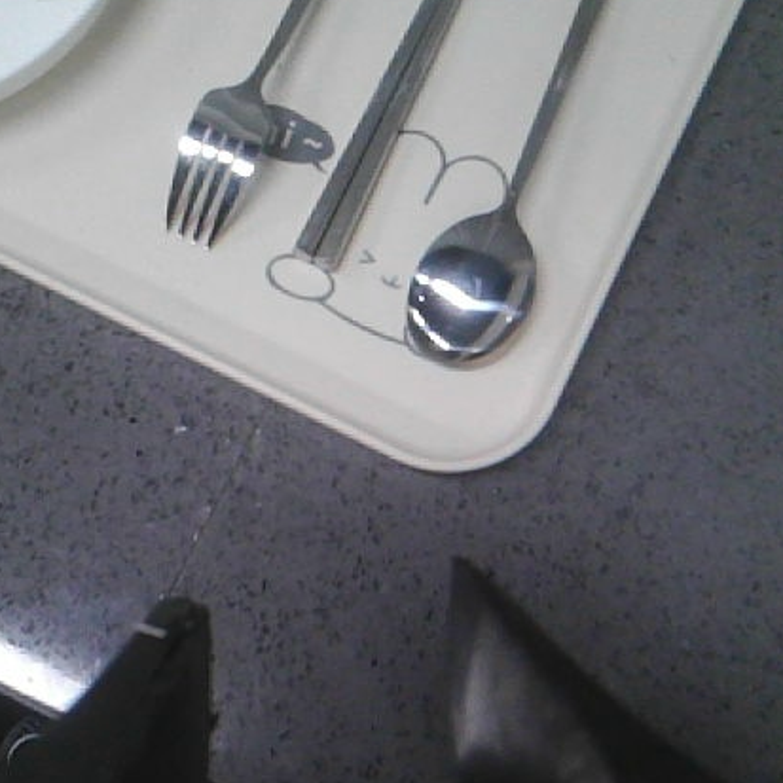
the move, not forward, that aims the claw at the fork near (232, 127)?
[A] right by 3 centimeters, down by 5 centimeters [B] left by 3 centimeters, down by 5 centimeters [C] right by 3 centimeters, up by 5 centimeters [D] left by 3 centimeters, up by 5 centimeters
[D] left by 3 centimeters, up by 5 centimeters
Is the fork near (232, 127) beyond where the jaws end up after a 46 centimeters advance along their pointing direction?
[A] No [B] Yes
[A] No
